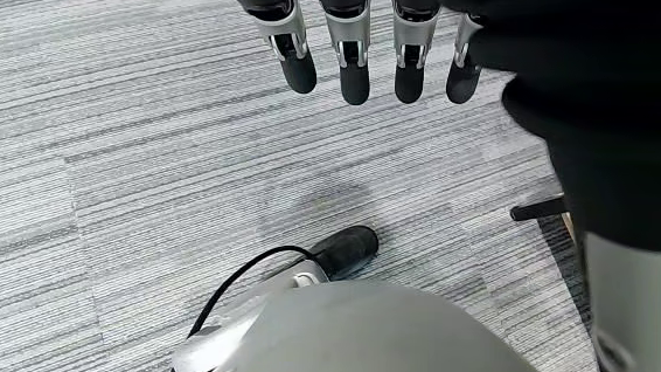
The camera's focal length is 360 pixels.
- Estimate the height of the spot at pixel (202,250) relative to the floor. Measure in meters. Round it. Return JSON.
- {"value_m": 0.00}
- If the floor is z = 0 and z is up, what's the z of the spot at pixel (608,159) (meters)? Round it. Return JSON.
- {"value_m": 0.56}
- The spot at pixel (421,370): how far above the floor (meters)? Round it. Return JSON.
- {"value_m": 0.49}
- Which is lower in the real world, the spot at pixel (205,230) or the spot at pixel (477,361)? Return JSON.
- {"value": "spot at pixel (205,230)"}
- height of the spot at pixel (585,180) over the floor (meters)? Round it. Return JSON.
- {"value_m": 0.55}
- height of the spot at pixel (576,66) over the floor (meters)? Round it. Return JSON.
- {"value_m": 0.56}
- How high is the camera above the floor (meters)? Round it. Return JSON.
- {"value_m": 0.61}
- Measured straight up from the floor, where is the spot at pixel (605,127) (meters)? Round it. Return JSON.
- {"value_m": 0.56}
